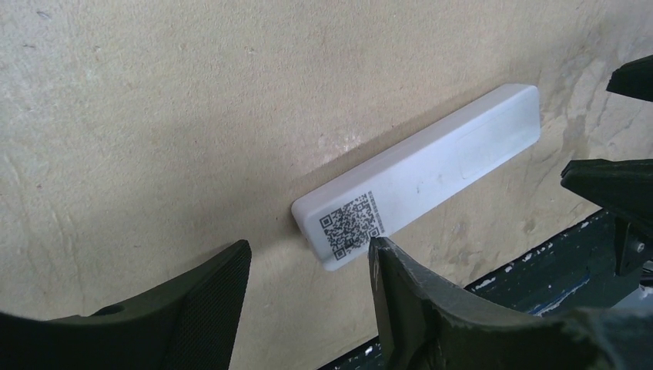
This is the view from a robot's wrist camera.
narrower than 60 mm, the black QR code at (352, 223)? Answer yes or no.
Yes
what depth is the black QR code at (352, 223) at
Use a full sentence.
Seen from the camera, the black QR code at (352, 223) lies at a depth of 155 mm.
